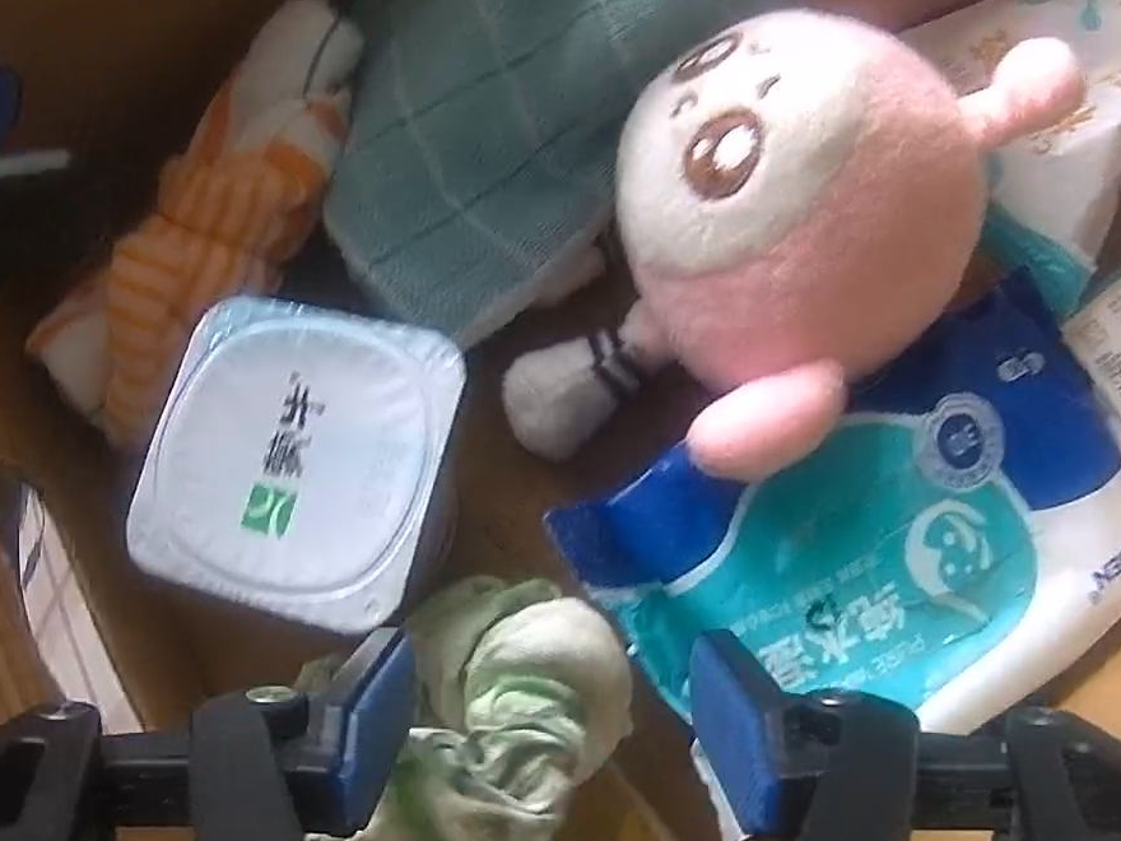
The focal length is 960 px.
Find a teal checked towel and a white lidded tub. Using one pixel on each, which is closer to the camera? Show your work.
Teal checked towel: at (536, 74), depth ≈ 22.6 cm
White lidded tub: at (292, 465), depth ≈ 19.7 cm
Depths: 19.7 < 22.6
Closer to the camera: white lidded tub
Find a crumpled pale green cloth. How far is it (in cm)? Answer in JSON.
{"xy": [522, 772], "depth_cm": 17.1}
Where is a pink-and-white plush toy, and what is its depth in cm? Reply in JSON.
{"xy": [801, 210], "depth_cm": 18.4}
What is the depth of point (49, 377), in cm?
24.3
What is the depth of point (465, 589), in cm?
20.8
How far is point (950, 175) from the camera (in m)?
0.198
